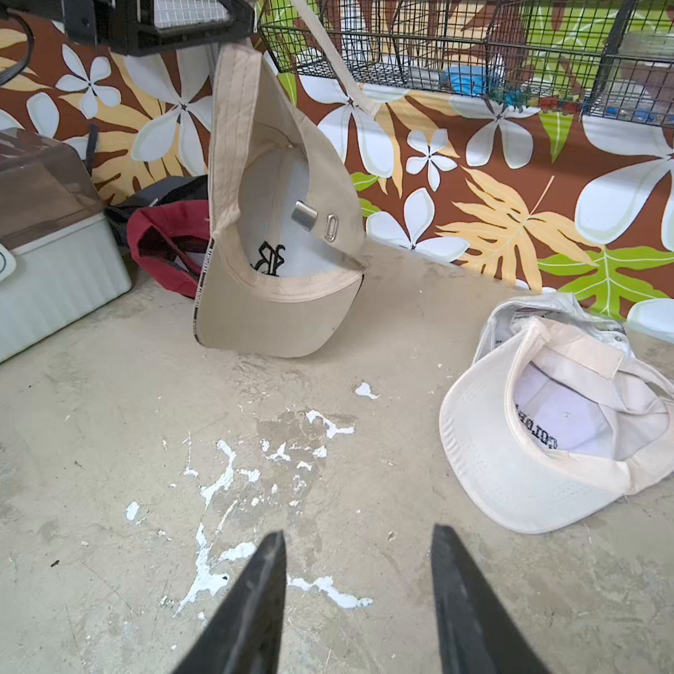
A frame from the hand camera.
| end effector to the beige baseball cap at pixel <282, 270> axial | 0.343m |
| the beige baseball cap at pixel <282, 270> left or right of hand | Left |
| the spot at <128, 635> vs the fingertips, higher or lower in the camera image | Lower |
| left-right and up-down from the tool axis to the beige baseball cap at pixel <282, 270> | Left 0.086m and down 0.039m |
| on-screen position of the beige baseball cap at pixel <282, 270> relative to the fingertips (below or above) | Above |
